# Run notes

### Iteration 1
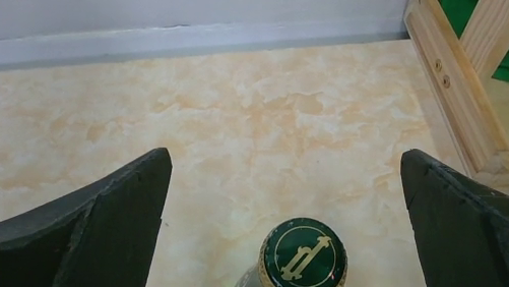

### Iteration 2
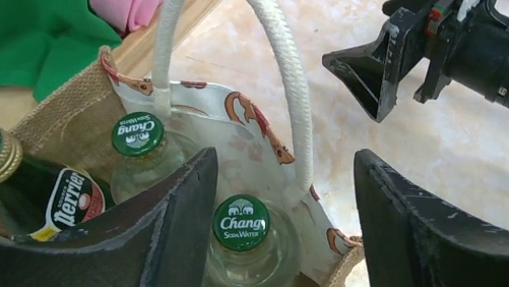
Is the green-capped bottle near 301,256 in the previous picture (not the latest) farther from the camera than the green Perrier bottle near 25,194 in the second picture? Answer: no
